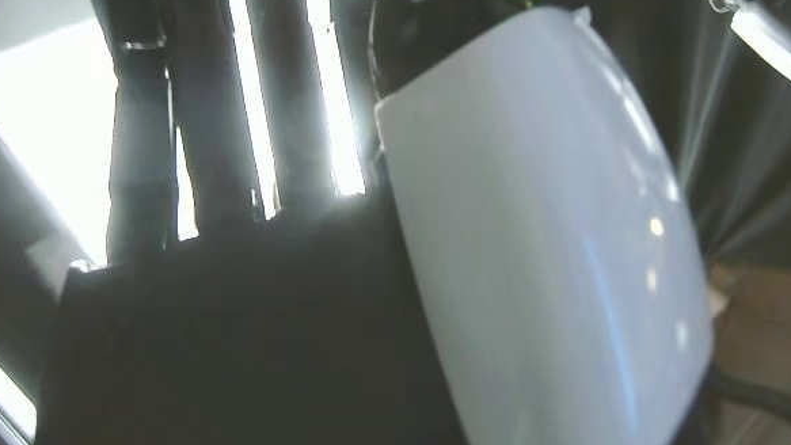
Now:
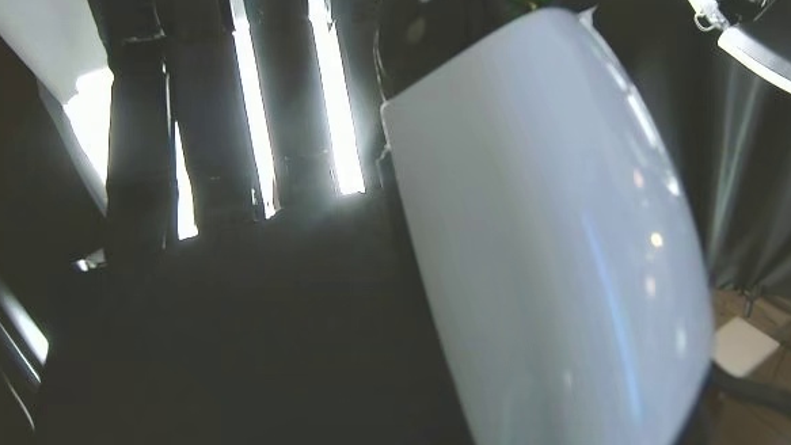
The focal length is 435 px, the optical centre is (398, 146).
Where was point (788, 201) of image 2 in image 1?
[750, 168]
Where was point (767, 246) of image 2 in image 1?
[727, 210]
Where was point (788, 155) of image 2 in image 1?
[754, 123]
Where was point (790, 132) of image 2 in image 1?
[757, 100]
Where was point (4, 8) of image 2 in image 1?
out of view
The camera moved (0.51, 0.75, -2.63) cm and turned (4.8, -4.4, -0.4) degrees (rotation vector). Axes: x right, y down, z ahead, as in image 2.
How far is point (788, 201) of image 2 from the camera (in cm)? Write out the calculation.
Same point in image 1: (750, 168)
Lens distortion: too large to triangulate
Estimated depth ≈ 65.0 cm
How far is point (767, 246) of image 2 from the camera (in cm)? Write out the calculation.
Same point in image 1: (727, 210)
Lens distortion: too large to triangulate
Estimated depth ≈ 71.5 cm
